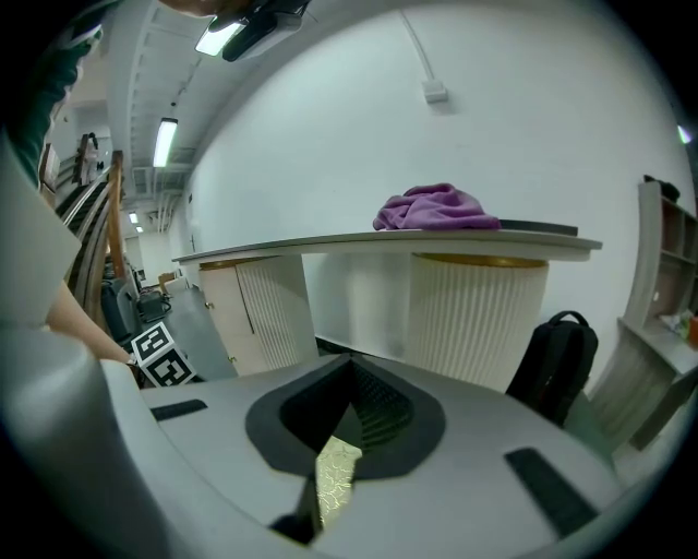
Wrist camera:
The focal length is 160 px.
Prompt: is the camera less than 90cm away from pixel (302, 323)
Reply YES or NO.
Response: YES

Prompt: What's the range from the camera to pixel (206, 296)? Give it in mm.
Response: Around 414mm

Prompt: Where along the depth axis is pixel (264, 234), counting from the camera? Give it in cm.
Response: Around 105.0cm

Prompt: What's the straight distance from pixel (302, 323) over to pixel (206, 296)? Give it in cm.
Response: Around 34.2cm

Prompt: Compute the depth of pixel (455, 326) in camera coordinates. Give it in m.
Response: Around 0.225m

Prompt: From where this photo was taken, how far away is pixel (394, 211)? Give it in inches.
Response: Around 7.9in

